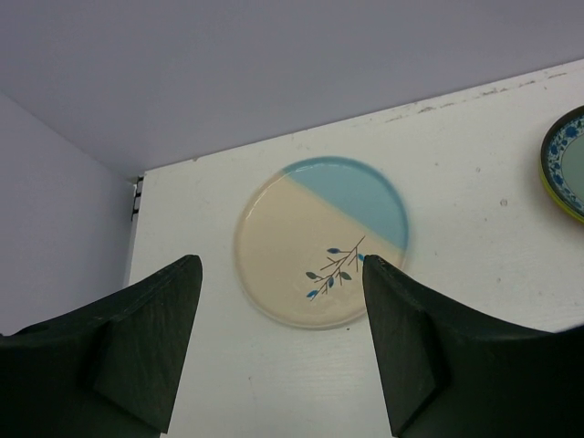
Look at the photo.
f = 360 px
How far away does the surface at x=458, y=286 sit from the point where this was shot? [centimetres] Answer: roughly 34.6 centimetres
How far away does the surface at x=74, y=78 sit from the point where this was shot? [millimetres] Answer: roughly 398 millimetres
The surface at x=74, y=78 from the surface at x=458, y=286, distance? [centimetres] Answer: roughly 47.0 centimetres
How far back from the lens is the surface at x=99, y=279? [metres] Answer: roughly 0.487 metres
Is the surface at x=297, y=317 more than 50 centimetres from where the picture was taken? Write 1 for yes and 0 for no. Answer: 0
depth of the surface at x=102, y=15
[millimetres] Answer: roughly 337 millimetres
